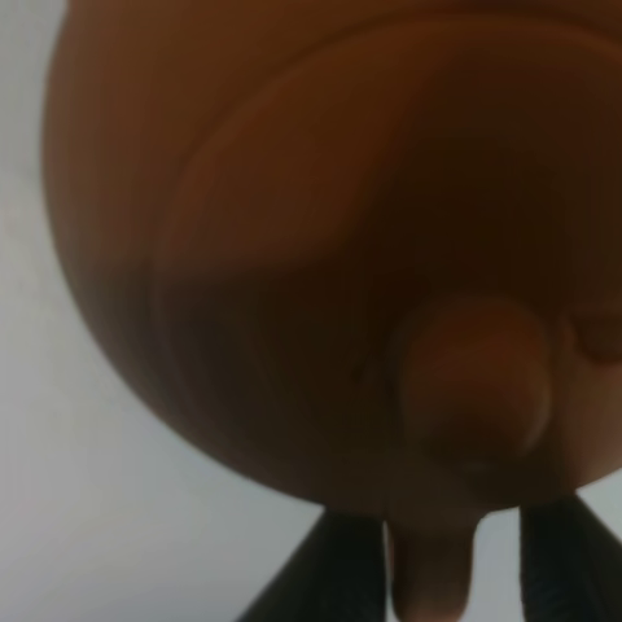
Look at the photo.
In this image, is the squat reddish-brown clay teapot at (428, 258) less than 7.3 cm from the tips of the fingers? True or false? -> True.
